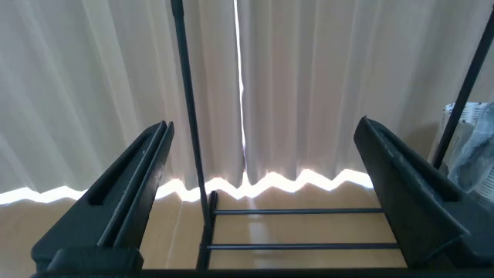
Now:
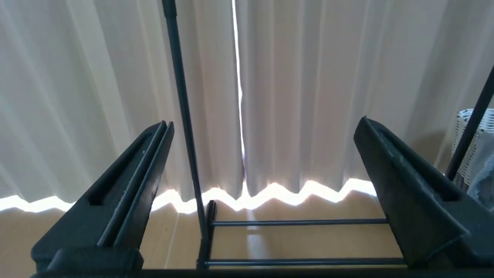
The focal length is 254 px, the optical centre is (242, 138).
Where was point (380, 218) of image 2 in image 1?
[374, 208]
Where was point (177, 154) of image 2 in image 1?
[182, 145]
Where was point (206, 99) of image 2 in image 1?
[209, 93]
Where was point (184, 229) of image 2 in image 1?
[188, 216]
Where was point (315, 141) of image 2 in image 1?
[312, 134]
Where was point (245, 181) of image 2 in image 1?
[245, 171]
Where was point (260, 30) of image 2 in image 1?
[260, 29]
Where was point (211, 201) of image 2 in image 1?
[213, 192]
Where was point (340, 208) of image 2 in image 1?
[335, 197]
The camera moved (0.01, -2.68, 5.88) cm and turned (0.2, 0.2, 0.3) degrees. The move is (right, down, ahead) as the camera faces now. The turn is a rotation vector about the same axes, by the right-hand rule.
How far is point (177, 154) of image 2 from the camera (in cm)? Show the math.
Match in image 1: (182, 145)
Lens distortion: small
Corrected for the turn = (182, 145) rotated by (-0.2, -0.2, -0.3) degrees = (181, 146)
Parallax in y = 146 − 154 = -8 px, too small to triangulate
Estimated depth ≈ 101.3 cm
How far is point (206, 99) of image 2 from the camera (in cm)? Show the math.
Match in image 1: (209, 93)
Lens distortion: small
Corrected for the turn = (209, 93) rotated by (-0.2, -0.2, -0.3) degrees = (208, 94)
Parallax in y = 94 − 99 = -5 px, too small to triangulate
Estimated depth ≈ 90.4 cm
